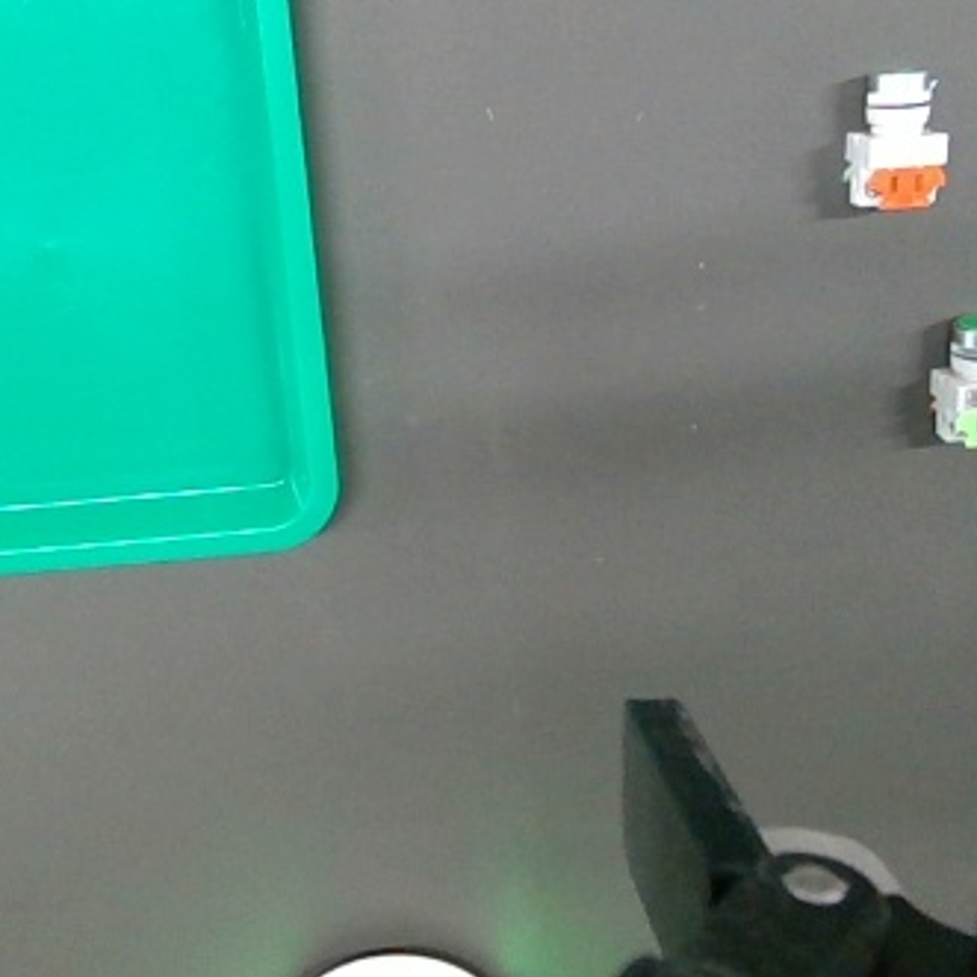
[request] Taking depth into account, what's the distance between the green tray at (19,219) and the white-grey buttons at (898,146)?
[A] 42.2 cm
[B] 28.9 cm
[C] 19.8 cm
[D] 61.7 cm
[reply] A
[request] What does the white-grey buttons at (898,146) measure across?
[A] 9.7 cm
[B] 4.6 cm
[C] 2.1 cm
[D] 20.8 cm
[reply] B
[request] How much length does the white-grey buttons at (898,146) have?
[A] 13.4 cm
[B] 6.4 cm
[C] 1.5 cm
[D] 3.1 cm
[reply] B
